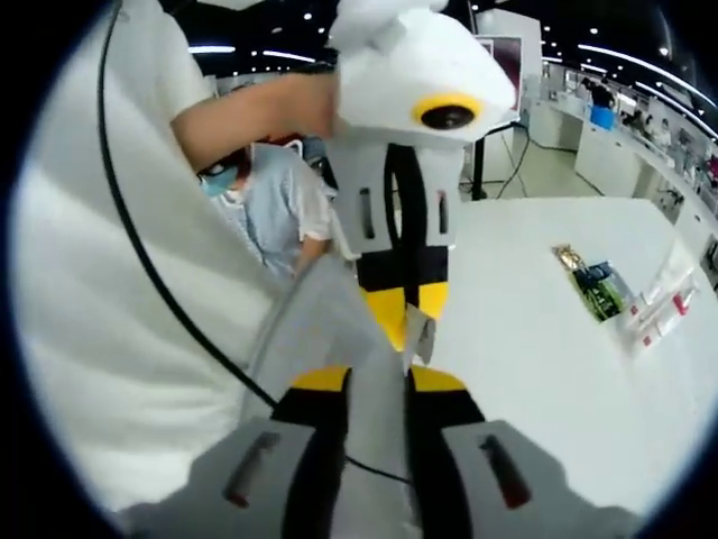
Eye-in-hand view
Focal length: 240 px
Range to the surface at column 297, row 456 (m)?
0.047 m

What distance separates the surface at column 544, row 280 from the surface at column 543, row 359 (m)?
0.212 m

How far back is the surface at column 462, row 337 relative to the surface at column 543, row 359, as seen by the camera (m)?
0.156 m

